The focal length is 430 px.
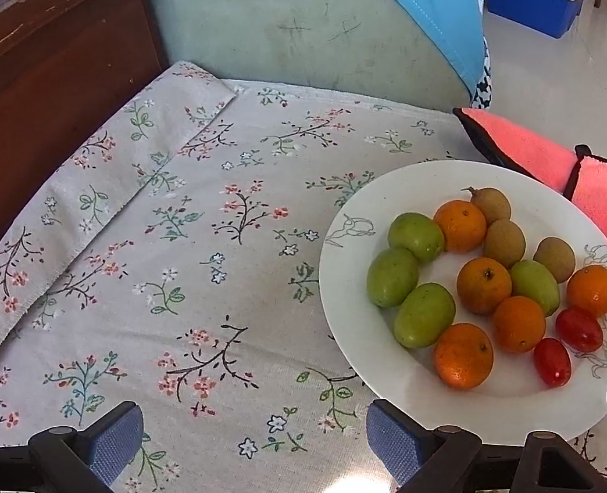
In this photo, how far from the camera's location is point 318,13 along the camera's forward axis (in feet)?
1.17

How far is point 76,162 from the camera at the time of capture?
296 mm

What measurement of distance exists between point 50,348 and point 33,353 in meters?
0.01

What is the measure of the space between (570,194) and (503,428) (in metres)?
0.19

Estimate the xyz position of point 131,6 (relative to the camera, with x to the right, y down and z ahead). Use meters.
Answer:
(-0.154, -0.236, 0.346)

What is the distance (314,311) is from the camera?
9.60 inches

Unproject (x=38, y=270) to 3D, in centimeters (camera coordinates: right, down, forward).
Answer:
(-17.6, 1.1, 25.0)

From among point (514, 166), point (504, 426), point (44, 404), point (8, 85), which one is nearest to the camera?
point (504, 426)

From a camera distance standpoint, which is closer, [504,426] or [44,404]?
[504,426]

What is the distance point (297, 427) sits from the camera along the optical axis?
7.84 inches

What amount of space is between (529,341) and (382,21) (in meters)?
0.29

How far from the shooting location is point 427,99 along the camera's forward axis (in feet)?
1.26

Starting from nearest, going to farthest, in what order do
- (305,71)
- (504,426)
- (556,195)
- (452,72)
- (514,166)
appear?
(504,426) < (556,195) < (514,166) < (452,72) < (305,71)

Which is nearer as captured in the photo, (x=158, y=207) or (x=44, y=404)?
(x=44, y=404)

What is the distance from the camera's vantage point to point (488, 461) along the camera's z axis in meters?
0.08

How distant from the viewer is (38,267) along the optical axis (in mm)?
251

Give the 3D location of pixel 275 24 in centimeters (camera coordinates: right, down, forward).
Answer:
(-2.1, -21.3, 37.5)

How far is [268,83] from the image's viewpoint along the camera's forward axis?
414 mm

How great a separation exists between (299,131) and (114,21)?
19.9 centimetres

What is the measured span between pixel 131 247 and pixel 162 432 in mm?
138

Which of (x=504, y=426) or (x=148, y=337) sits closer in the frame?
(x=504, y=426)

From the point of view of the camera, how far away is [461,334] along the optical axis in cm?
19.3

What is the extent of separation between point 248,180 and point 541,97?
1085 millimetres
